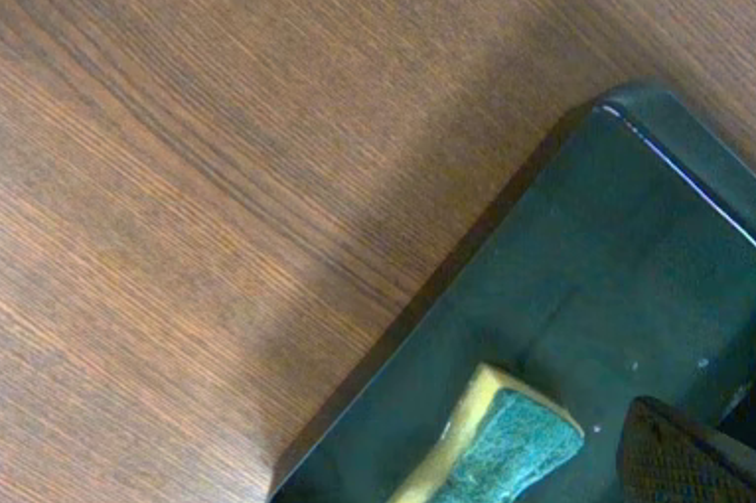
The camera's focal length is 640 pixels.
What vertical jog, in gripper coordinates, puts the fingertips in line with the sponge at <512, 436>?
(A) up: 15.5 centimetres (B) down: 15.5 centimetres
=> B
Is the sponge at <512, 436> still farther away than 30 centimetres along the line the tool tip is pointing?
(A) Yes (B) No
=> B
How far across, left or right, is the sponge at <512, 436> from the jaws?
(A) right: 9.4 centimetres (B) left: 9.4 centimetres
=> A
